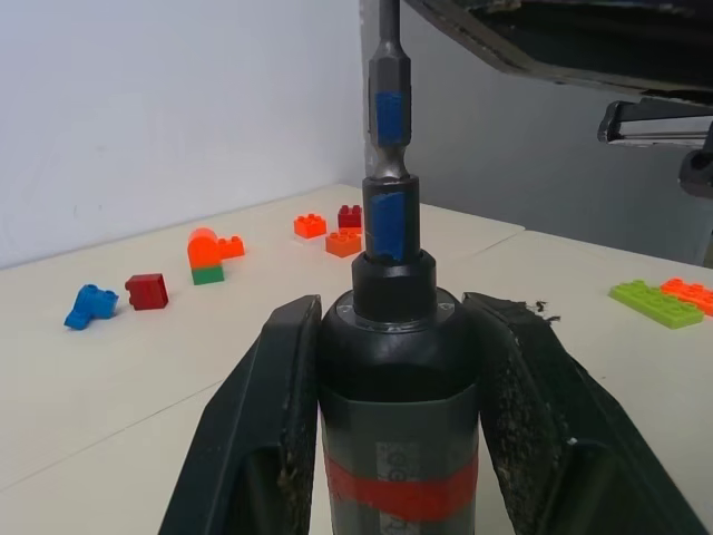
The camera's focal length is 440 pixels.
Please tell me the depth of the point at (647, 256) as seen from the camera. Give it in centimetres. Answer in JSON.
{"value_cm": 47.1}
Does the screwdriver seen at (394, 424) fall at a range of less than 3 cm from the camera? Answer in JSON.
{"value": false}
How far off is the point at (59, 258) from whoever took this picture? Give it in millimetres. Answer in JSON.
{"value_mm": 560}
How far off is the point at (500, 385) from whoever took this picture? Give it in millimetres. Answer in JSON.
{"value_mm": 75}
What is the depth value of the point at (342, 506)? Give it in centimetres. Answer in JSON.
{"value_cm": 9.0}
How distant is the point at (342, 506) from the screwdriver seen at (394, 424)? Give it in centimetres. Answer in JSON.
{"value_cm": 2.6}
